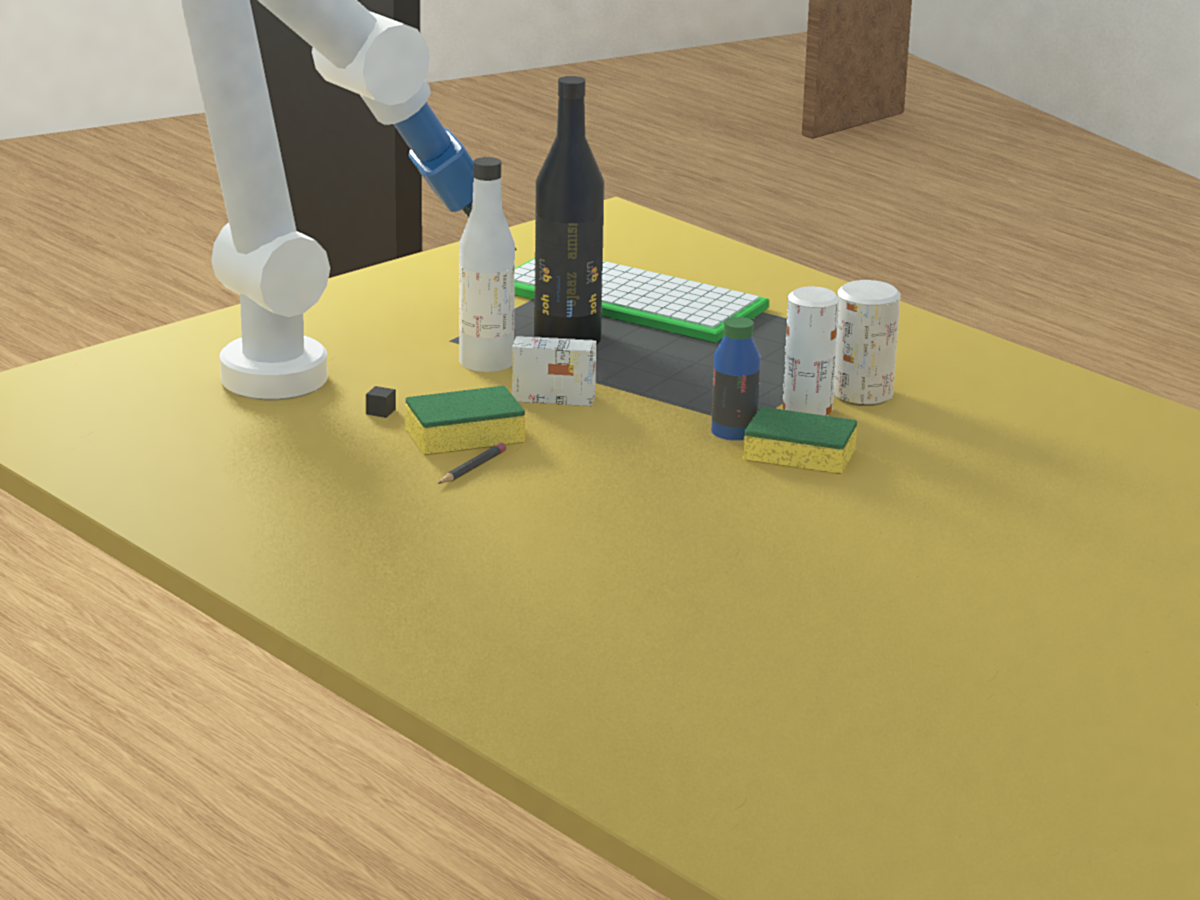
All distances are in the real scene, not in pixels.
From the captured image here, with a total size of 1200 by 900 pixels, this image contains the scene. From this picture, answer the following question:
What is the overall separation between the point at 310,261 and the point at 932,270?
2.82 meters

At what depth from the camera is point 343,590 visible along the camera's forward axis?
2.40 meters

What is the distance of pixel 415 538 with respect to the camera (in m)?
2.50

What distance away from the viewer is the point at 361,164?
4254 mm

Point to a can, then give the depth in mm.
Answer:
(866, 342), 2772 mm

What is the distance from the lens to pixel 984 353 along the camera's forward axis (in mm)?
2949

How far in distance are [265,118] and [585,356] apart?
1.359 ft

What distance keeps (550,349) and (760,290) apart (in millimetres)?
432

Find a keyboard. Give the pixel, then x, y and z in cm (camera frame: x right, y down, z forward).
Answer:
(661, 301), at (7.1, -17.1, 302.8)

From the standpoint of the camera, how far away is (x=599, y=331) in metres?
2.95

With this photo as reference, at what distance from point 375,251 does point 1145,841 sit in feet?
8.09

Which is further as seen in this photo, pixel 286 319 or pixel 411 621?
pixel 286 319

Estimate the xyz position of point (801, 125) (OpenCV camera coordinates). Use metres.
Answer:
(0.482, -0.776, 6.276)

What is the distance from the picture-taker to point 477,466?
104.04 inches

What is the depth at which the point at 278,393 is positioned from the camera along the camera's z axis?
278.1 cm

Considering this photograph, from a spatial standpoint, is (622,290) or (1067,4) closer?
(622,290)

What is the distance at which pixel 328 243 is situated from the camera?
4382 millimetres

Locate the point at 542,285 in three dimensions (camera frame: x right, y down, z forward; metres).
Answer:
(-0.064, -0.183, 2.913)
